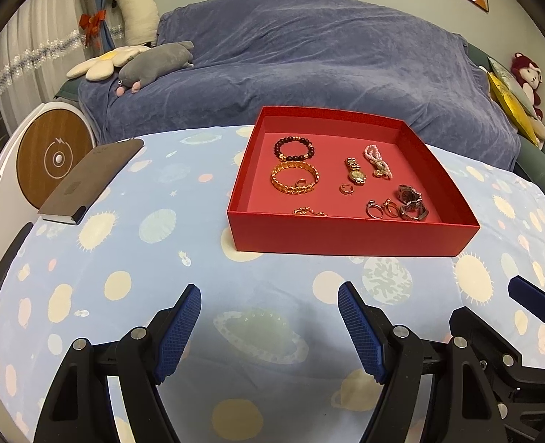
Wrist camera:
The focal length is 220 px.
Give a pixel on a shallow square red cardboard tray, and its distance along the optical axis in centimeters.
(353, 236), 17.2 cm
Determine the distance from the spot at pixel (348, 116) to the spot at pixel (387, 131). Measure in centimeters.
7.5
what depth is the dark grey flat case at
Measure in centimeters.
27.3
